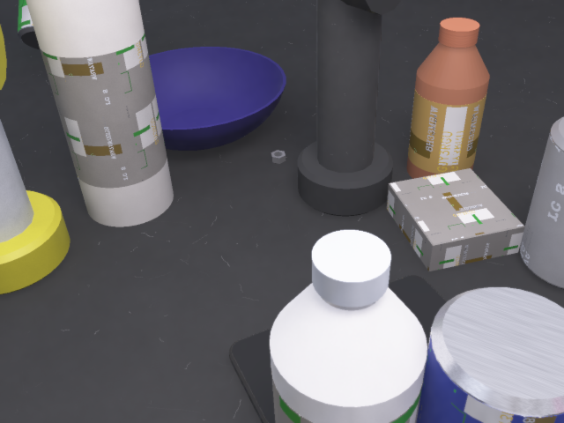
<question>Guess how far pixel (291, 69) is from the lens.</question>
<answer>74.7 centimetres.</answer>
<question>the depth at the box located at (453, 219)?</question>
<answer>45.6 centimetres.</answer>
<question>What is the depth value of the bowl located at (213, 94)?</question>
<answer>67.7 centimetres.</answer>
<question>Need depth of pixel (397, 72) from the camera.</question>
<answer>72.7 centimetres.</answer>
<question>I'd like to know the distance between pixel (322, 260) and the bottle located at (347, 341).</question>
<answer>3.3 centimetres.</answer>
<question>camera to the bottle located at (347, 341) distance pls</question>
<answer>23.2 centimetres.</answer>
